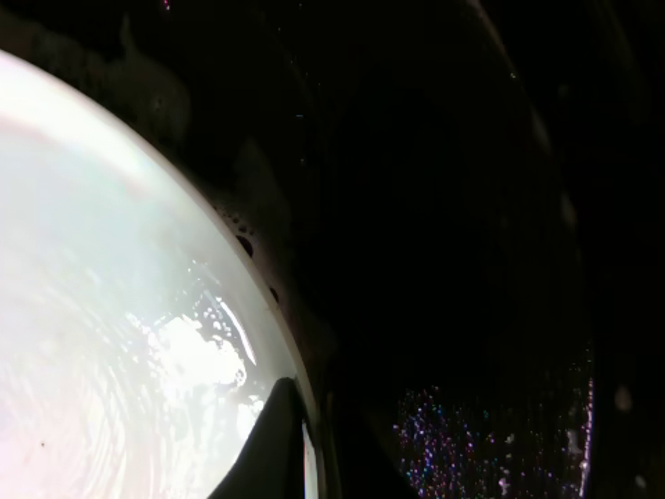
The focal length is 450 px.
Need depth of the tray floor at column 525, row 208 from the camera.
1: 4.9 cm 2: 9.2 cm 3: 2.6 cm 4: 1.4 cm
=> 2
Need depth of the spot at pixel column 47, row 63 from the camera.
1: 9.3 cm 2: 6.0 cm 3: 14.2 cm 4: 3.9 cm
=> 1
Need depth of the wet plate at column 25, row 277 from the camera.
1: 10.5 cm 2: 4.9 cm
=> 1
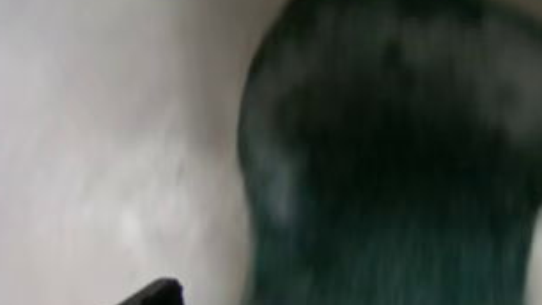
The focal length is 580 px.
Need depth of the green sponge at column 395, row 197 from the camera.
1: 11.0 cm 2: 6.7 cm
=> 1
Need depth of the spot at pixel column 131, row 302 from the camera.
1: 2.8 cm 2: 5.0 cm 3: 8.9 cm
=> 3
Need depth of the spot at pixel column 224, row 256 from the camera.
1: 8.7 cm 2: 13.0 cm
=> 2
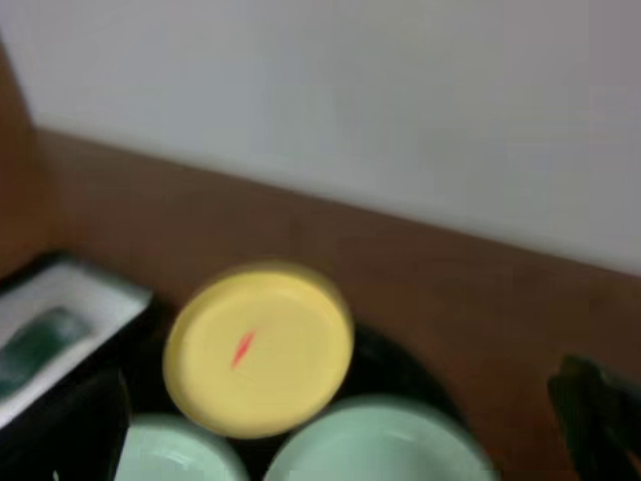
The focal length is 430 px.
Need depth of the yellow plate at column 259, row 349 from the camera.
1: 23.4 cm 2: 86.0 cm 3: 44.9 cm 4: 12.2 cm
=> 3
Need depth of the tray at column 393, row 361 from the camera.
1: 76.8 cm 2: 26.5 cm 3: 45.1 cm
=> 3
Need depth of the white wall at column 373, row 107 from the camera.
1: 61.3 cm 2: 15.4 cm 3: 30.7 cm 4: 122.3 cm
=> 1
